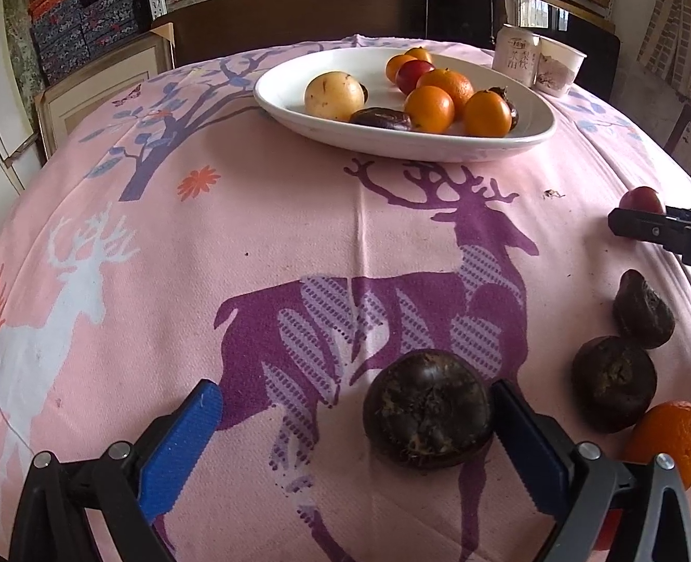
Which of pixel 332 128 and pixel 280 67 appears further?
pixel 280 67

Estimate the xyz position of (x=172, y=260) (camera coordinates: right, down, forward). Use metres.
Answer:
(-0.093, -0.012, 0.154)

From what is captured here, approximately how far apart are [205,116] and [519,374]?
32.8 centimetres

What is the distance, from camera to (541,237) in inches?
6.25

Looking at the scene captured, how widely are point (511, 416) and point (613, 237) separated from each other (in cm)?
16.9

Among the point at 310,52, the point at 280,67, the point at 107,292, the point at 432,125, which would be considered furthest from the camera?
the point at 310,52

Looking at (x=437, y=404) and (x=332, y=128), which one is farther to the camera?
(x=332, y=128)

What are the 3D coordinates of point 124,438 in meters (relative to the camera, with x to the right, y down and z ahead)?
(-0.093, 0.064, 0.098)

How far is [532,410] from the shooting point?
80mm

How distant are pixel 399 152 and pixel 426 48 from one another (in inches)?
16.92

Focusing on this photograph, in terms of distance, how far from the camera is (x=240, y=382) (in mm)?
116

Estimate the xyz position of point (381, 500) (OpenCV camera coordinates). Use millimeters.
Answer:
(11, 73, 88)

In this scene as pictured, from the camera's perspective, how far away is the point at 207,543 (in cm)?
7.6

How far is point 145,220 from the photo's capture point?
0.575ft

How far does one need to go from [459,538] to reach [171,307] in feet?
0.506

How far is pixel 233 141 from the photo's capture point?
8.88 inches

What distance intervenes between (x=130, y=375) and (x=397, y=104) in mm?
278

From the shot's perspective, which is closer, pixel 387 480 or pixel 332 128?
pixel 387 480

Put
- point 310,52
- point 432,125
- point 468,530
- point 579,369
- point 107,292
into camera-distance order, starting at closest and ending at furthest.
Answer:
1. point 468,530
2. point 579,369
3. point 107,292
4. point 432,125
5. point 310,52

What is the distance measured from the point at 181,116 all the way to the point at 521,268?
13.51 inches

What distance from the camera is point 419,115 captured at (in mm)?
191

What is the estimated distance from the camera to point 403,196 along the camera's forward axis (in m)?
0.178

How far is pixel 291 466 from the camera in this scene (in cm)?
9.6
